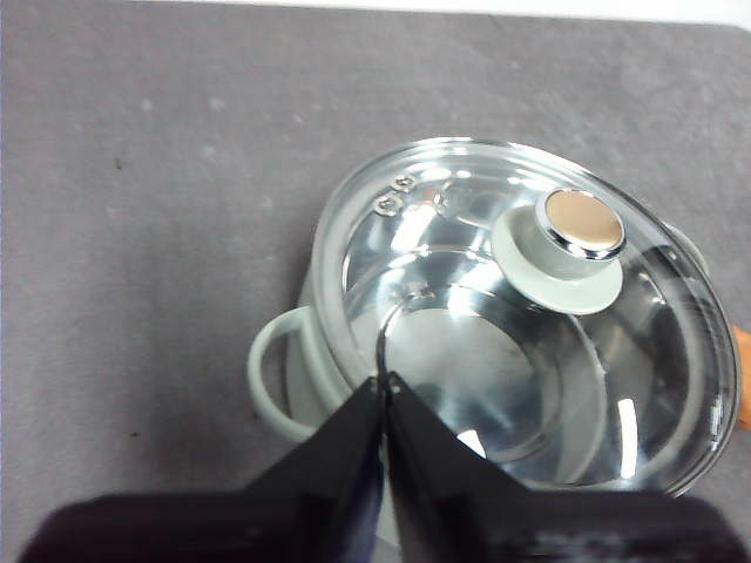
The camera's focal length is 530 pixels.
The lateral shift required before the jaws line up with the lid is 8.6 centimetres to the right.
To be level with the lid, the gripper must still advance 12.0 centimetres.
